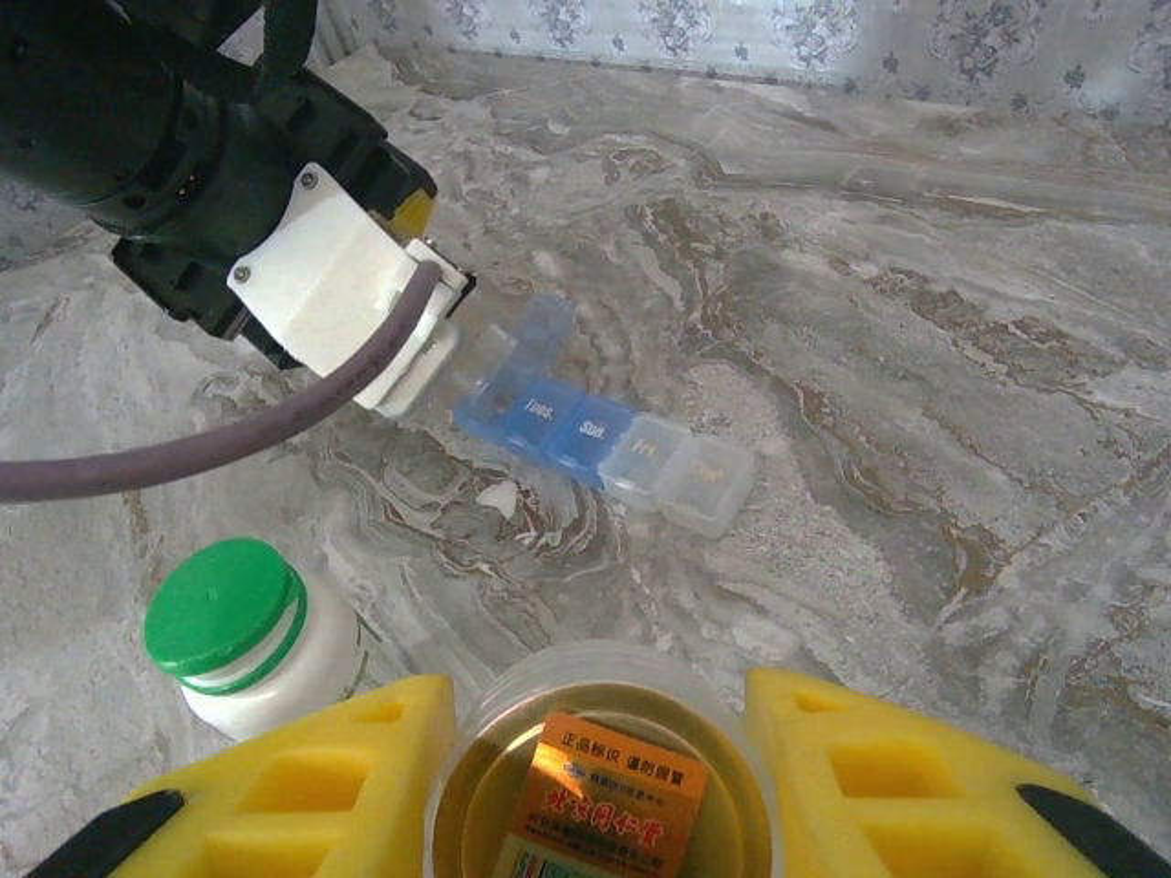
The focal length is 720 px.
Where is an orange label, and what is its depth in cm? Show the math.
Position in the image: (608, 800)
Opposite edges: (522, 791), (685, 846)
Size in pixels = sqrt((685 - 522)**2 + (846 - 791)**2) = 172 px
Physical size ~ 1.9 cm
Distance from the camera = focal length * physical size / size in pixels = 720 * 1.9 / 172 = 8.0 cm
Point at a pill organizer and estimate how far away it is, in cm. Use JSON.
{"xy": [644, 458], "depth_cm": 33.2}
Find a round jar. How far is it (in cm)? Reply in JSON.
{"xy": [262, 644], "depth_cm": 18.6}
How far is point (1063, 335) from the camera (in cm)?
33.6
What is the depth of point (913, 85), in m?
0.508
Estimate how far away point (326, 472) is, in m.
0.363
